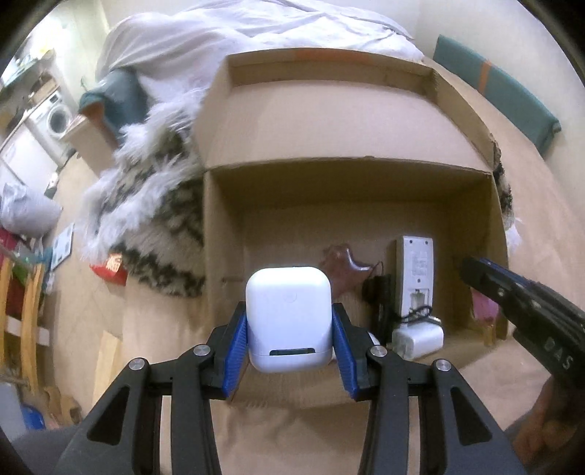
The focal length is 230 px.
Q: What's the minimum gripper opening that fits around the white charger located at x=289, y=315?
A: 3.9 cm wide.
Q: I need to know which is nearer the camera, the cardboard box or the white charger located at x=289, y=315.
A: The white charger is closest.
